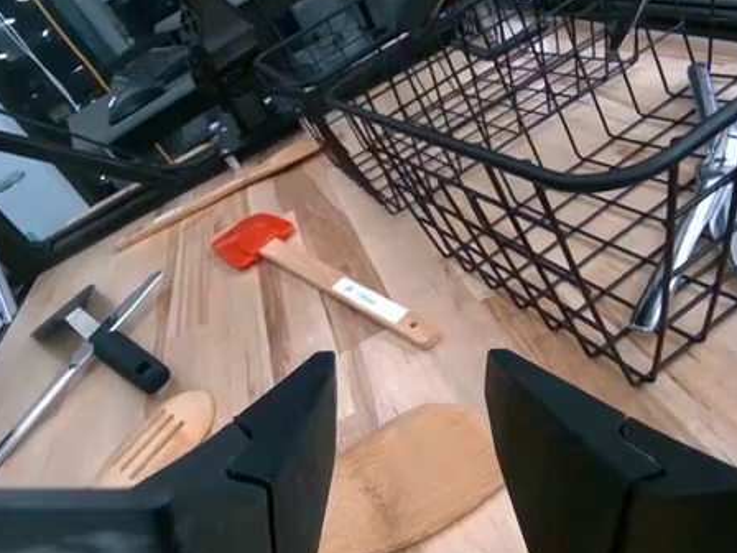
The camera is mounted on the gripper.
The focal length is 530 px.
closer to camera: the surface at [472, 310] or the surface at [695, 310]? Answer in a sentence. The surface at [695, 310] is closest.
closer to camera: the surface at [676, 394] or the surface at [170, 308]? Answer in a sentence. The surface at [676, 394] is closest.
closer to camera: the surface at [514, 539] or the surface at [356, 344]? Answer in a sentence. The surface at [514, 539] is closest.
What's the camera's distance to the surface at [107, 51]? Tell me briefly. Approximately 3413 mm.
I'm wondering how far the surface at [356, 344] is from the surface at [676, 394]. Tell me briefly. roughly 175 mm
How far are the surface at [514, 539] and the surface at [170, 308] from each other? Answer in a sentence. It's about 370 mm.
